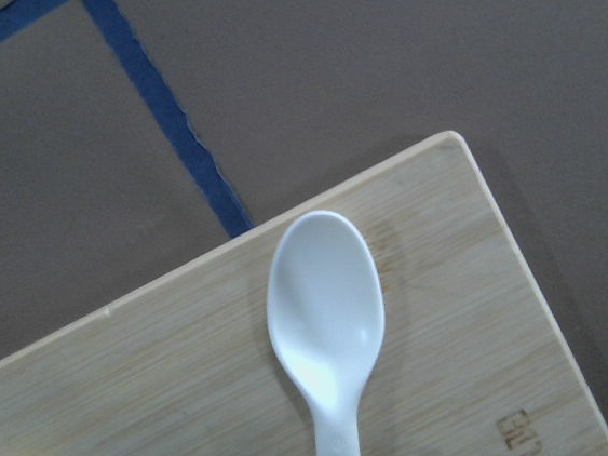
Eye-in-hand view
The spot at pixel <326, 380> is at a depth of 14.9 cm.
Measured from the camera, the spot at pixel <157, 49> is 16.4 cm away.
The vector from the spot at pixel <157, 49> to the spot at pixel <512, 156> has a length of 12.3 cm.
The Euclidean distance from the spot at pixel <555, 103> to the spot at pixel <14, 72> measures 17.9 cm.
